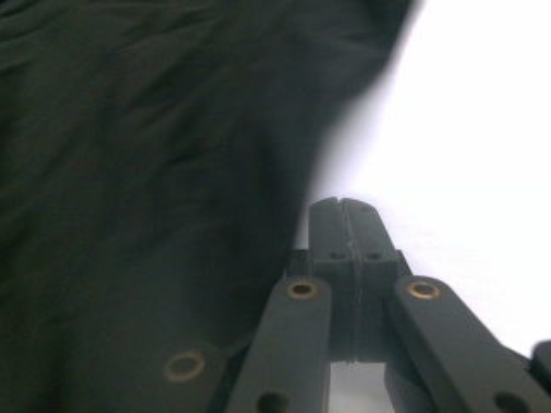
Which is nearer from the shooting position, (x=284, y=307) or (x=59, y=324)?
(x=284, y=307)

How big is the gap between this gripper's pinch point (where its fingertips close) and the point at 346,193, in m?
0.031

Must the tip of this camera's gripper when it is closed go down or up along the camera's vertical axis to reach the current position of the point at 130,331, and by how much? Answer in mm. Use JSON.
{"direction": "down", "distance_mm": 36}

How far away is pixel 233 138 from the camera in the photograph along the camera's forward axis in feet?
0.557

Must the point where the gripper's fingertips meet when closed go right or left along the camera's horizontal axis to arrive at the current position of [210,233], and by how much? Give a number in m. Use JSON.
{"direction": "left", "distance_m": 0.043}

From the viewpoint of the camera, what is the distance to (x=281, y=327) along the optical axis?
61 mm

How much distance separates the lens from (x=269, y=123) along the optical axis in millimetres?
166

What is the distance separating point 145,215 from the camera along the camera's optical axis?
0.163 meters

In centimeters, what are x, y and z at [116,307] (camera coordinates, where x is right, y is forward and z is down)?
(-5.7, 14.0, 3.7)

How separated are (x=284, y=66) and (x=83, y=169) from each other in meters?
0.105

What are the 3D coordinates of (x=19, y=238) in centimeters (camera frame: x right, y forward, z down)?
(-10.8, 16.7, 1.3)

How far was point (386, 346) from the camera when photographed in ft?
0.254

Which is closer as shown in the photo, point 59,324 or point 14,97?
point 59,324

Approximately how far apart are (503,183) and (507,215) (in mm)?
13

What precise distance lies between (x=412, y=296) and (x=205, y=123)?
13.5 centimetres

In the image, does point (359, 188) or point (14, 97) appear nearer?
point (359, 188)

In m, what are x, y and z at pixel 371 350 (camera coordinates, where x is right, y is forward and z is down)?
(0.021, 0.081, 0.032)

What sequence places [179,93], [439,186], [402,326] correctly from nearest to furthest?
[402,326], [439,186], [179,93]

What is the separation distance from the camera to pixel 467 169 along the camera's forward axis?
5.44 inches

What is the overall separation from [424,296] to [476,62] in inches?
5.34

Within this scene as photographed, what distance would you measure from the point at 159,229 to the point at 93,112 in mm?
79

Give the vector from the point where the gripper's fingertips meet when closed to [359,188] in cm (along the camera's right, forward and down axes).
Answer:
(1.4, 2.9, -1.3)

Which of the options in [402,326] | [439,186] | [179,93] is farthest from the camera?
[179,93]

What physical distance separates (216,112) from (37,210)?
0.294 ft

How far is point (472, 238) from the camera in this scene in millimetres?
128

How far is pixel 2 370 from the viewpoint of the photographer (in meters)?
0.134

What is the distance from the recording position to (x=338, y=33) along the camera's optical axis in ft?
0.581
